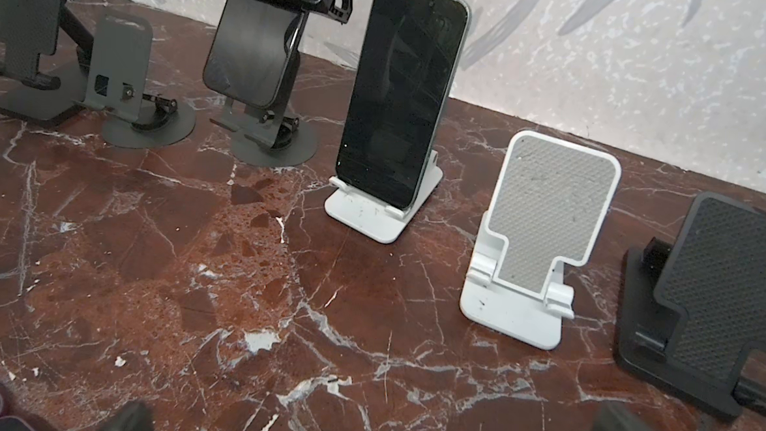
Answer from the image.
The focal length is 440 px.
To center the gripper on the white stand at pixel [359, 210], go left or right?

Easy: left.

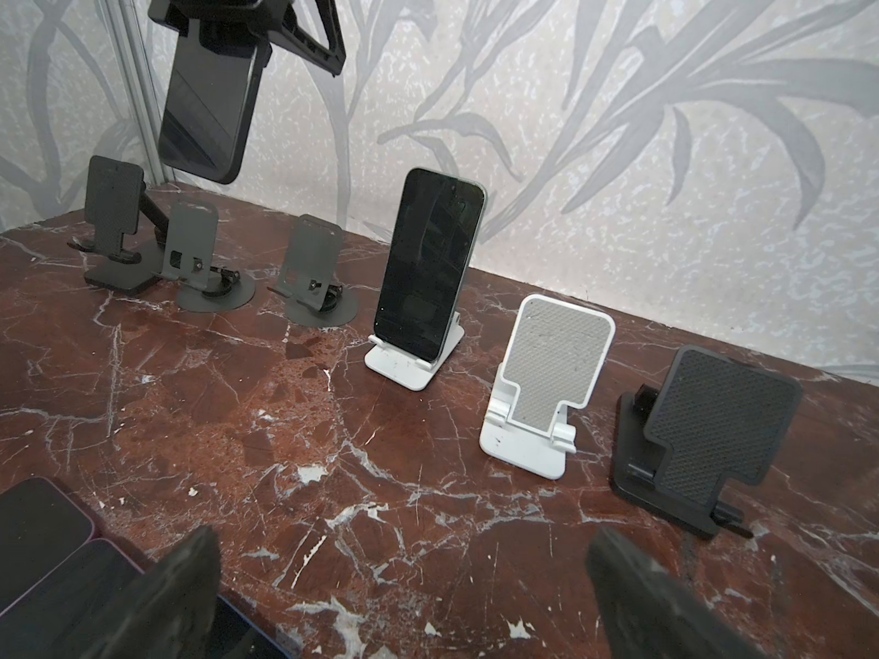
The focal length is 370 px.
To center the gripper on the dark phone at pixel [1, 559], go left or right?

Easy: left.

